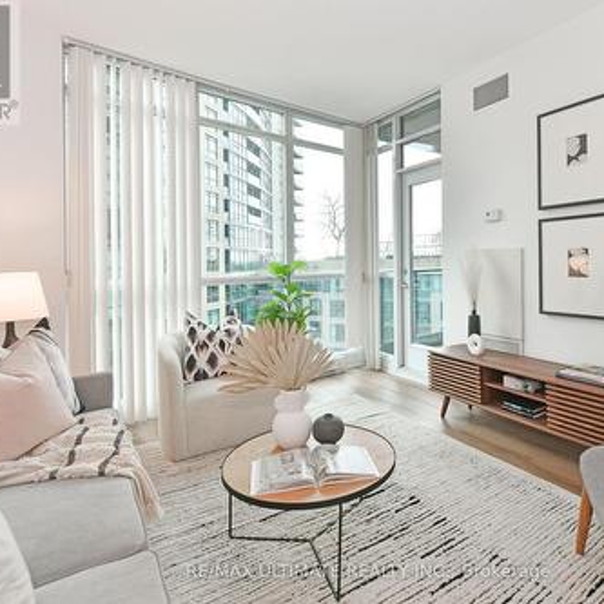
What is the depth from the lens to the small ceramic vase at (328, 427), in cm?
201.6
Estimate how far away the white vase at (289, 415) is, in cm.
198.5
